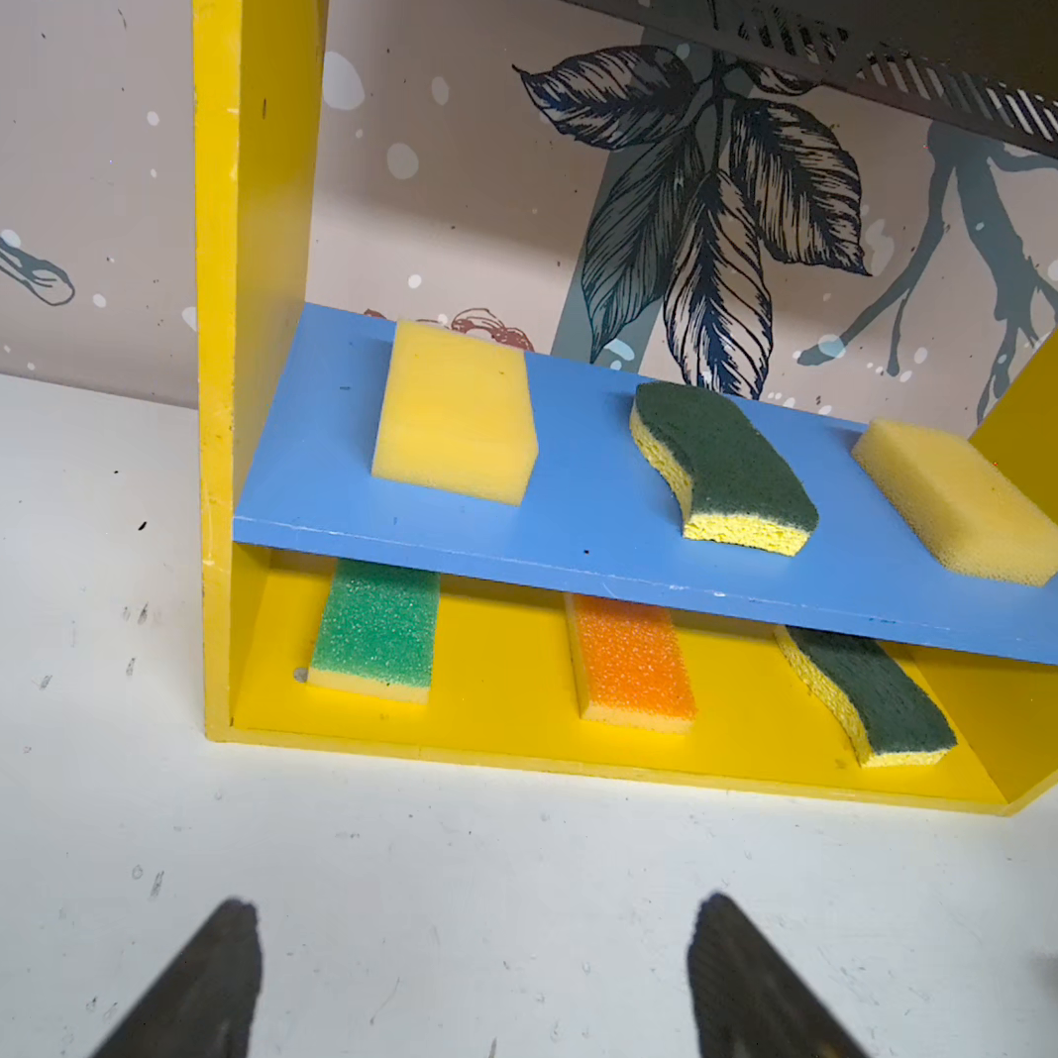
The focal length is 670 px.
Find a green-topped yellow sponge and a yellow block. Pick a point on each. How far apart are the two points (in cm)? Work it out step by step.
Green-topped yellow sponge: at (900, 732), depth ≈ 43.0 cm
Yellow block: at (458, 443), depth ≈ 28.8 cm
Gap in the image plane ≈ 32.1 cm
Depth gap = 43.0 - 28.8 = 14.2 cm
Total distance = √(gap in the image plane² + depth gap²) = √(32.1² + 14.2²) = 35.1 cm
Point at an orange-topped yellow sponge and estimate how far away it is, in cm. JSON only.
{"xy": [623, 641], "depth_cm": 42.8}
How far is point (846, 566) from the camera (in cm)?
33.9
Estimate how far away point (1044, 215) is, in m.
0.55
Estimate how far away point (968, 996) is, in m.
0.35
